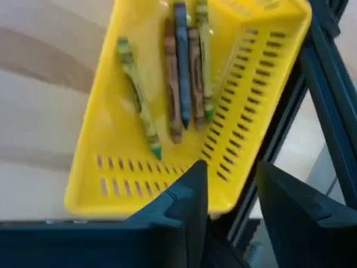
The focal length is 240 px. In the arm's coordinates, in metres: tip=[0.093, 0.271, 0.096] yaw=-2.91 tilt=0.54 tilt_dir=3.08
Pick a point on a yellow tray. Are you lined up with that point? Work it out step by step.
Yellow tray: pixel (254, 112)
Going straight down, the gripper lands at: (162, 101)
Offset right in the picture ≈ 0.058 m
Offset up in the picture ≈ -0.006 m
Picture right, in the arm's axes = (cos(yaw), sin(yaw)) = (cos(-2.91), sin(-2.91)) = (-0.973, -0.230)
Picture up, in the arm's axes = (-sin(yaw), cos(yaw)) = (0.230, -0.973)
Move = offset right × picture right + offset up × picture up = 0.058 × (-0.973, -0.230) + (-0.006) × (0.230, -0.973) = (-0.058, -0.008) m
New position = tip + move = (0.093, 0.271) + (-0.058, -0.008) = (0.035, 0.263) m
Length of the move = √((-0.058)² + (-0.008)²) = 0.059 m
Lined up (within 0.02 m)? 0.059 ≥ 0.02, so no
